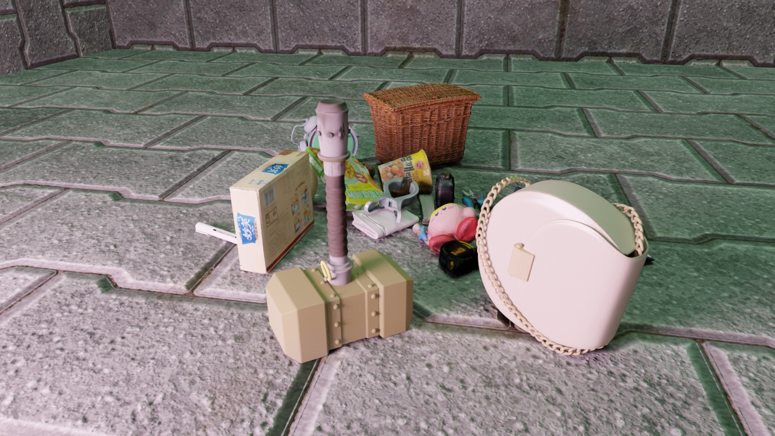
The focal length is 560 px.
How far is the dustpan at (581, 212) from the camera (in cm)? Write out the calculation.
Edges: (487, 225), (642, 225)
Physical span ≈ 28.5 cm
Span in pixels = 642 − 487 = 155 px
Depth = focal length × physical span / span in pixels = 560 × 28.5 / 155 = 103.0 cm
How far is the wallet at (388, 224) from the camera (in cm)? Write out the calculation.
Edges: (352, 224), (418, 218)
Physical span ≈ 13.0 cm
Span in pixels = √((418 − 352)² + (224 − 218)²) = 66 px
Depth = focal length × physical span / span in pixels = 560 × 13.0 / 66 = 110.3 cm
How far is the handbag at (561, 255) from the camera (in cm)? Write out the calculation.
Edges: (561, 180), (561, 353)
Physical span ≈ 23.5 cm
Span in pixels = 353 − 180 = 173 px
Depth = focal length × physical span / span in pixels = 560 × 23.5 / 173 = 76.1 cm
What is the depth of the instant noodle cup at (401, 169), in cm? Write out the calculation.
Edges: (378, 171), (431, 171)
Physical span ≈ 11.5 cm
Span in pixels = 431 − 378 = 53 px
Depth = focal length × physical span / span in pixels = 560 × 11.5 / 53 = 121.5 cm
